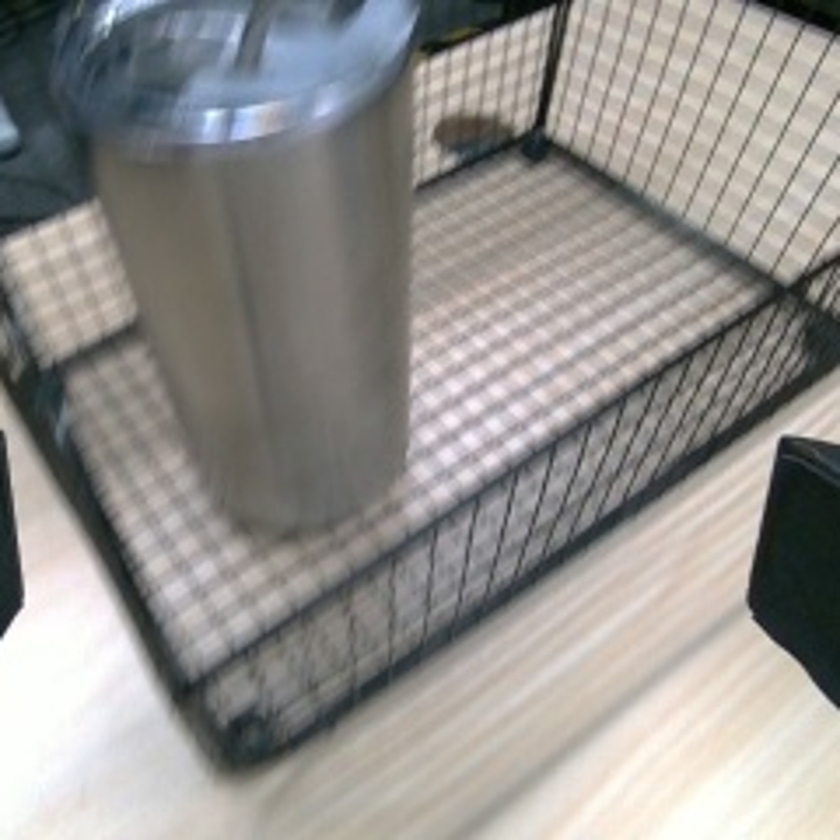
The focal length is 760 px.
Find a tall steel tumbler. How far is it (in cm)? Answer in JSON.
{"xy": [236, 99], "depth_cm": 15.9}
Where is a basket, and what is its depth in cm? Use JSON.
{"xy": [708, 173], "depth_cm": 41.6}
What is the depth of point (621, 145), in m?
0.437
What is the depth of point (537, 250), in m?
0.384
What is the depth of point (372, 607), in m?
0.276
